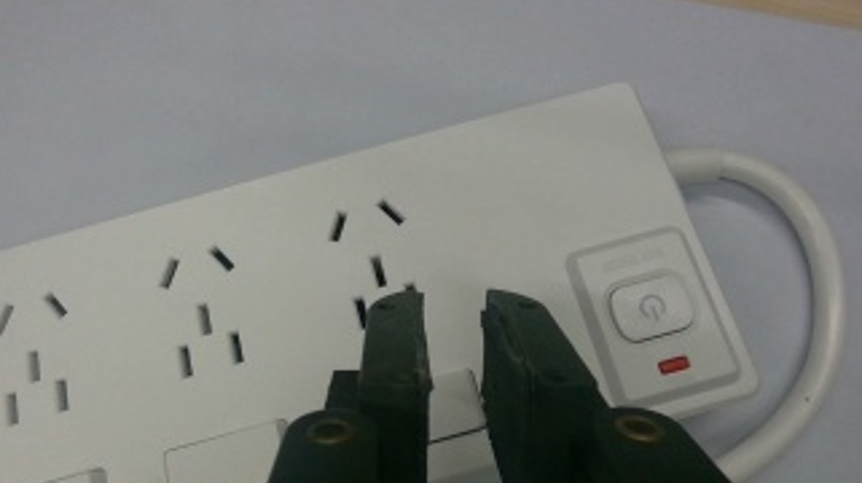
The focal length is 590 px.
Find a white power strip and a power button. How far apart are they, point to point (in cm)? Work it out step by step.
White power strip: at (87, 368), depth ≈ 14.1 cm
Power button: at (653, 312), depth ≈ 13.2 cm
Difference in the image plane ≈ 13.4 cm
Depth difference = 14.1 - 13.2 = 0.9 cm
Total distance = √(difference in the image plane² + depth difference²) = √(13.4² + 0.9²) = 13.4 cm
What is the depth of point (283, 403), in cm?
13.5
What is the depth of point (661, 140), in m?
0.172
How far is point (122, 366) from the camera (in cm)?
14.1
